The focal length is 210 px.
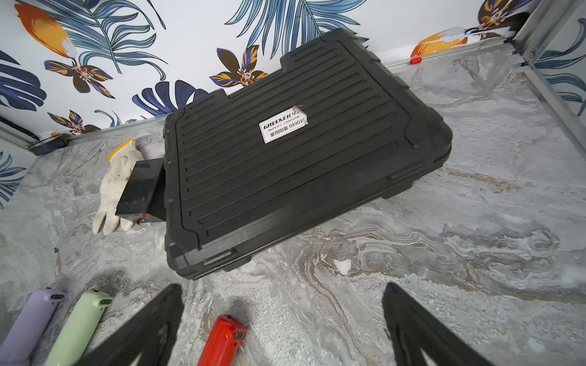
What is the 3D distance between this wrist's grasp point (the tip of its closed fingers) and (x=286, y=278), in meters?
0.191

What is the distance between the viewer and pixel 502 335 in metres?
0.198

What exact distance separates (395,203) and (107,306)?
0.456m

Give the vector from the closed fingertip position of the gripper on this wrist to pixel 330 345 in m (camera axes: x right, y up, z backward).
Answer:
(0.051, -0.123, -0.134)

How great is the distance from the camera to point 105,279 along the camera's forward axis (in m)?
0.344

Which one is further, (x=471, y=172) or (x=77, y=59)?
(x=77, y=59)

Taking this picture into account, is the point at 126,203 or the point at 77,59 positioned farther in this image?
the point at 77,59

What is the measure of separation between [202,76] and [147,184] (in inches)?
9.82

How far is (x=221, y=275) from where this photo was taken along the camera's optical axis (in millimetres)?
296

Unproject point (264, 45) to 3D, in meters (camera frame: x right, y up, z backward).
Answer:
(-0.038, 0.241, -0.397)

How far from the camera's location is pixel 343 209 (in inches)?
9.79

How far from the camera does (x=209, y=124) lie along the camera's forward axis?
1.087 ft

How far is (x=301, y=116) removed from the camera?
286mm

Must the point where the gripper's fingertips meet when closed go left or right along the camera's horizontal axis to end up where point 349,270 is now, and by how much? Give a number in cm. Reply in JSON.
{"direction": "right", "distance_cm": 8.1}

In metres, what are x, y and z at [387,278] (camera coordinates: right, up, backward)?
(0.123, -0.109, -0.243)

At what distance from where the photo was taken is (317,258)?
0.273m

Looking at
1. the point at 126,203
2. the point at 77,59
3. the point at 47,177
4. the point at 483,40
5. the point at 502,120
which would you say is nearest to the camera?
the point at 502,120

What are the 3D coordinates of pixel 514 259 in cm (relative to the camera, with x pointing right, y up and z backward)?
(24.8, -8.0, -22.0)

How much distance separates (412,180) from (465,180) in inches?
3.43

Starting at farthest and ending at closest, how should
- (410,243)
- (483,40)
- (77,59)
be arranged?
(77,59) > (483,40) > (410,243)

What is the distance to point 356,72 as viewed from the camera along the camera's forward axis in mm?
293

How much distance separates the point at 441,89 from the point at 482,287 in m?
0.276

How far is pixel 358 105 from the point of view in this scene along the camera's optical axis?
0.269 metres

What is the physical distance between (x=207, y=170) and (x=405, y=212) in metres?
0.273

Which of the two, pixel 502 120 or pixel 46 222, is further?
pixel 46 222

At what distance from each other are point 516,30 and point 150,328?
62.5cm

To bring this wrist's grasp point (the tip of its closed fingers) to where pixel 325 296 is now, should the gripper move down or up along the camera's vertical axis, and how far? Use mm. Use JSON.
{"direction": "down", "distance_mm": 84}
